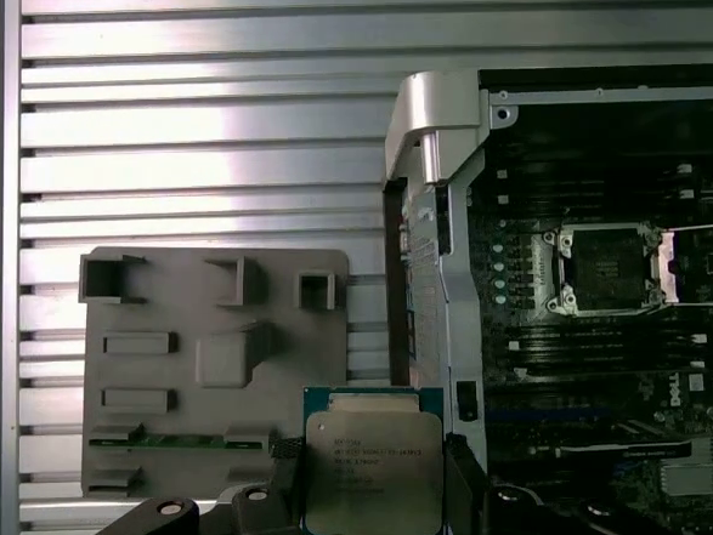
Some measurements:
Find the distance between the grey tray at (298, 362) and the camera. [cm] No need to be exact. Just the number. 40
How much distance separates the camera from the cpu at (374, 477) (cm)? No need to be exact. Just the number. 15
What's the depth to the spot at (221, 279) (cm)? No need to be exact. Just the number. 40
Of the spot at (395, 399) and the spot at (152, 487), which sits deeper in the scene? spot at (152, 487)
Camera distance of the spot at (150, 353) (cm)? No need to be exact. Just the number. 39
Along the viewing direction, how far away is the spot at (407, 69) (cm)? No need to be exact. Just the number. 42
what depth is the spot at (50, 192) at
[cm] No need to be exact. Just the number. 41
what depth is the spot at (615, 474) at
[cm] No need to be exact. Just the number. 38
